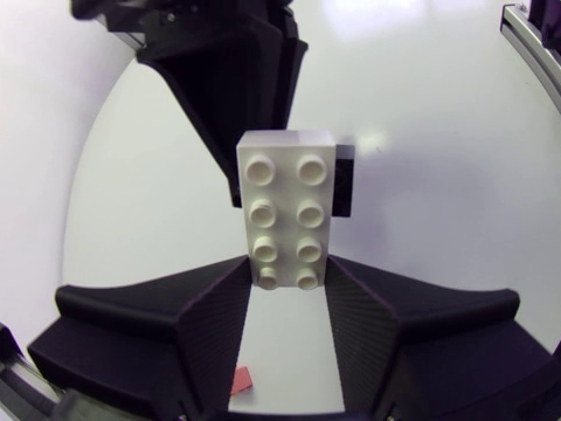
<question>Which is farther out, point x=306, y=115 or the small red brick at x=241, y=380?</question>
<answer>Point x=306, y=115.</answer>
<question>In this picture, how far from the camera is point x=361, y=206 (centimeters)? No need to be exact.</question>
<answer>~20 centimeters.</answer>
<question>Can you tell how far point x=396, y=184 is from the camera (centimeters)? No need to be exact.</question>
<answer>~19 centimeters.</answer>
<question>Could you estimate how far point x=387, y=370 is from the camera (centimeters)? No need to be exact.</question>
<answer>~5 centimeters.</answer>
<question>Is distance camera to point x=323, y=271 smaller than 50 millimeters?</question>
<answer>No.</answer>
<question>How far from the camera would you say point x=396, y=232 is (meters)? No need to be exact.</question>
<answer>~0.19 meters.</answer>
